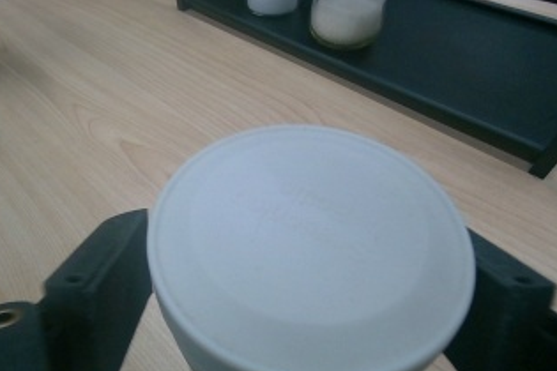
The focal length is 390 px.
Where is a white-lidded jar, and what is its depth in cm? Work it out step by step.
Pixel: (312, 255)
Endpoints: (152, 272), (473, 272)
Span in the image = 473 - 152 = 321 px
Real span: about 6.2 cm
Distance from the camera = focal length * real span / span in the image = 390 * 6.2 / 321 = 7.5 cm
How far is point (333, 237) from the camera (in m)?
0.080
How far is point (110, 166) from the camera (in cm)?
31.2
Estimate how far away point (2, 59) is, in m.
0.441
